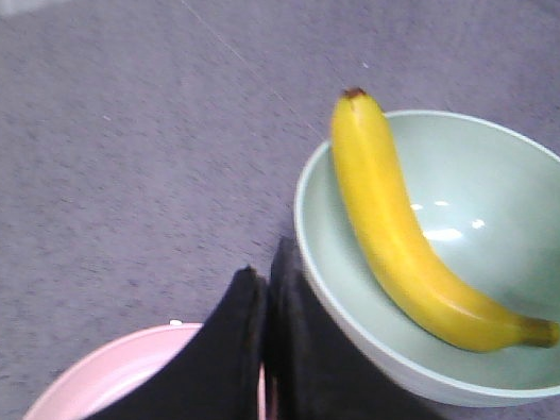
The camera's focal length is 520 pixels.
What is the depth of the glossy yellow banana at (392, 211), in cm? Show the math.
Real span ≈ 16.9 cm
Endpoints: (330, 135), (504, 347)
Apparent span = sqrt((504 - 330)^2 + (347 - 135)^2) = 274 px
Depth = focal length * real span / apparent span = 520 * 16.9 / 274 = 32.1 cm
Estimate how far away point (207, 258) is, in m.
0.394
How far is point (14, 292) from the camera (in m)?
0.365
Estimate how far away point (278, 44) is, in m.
0.590
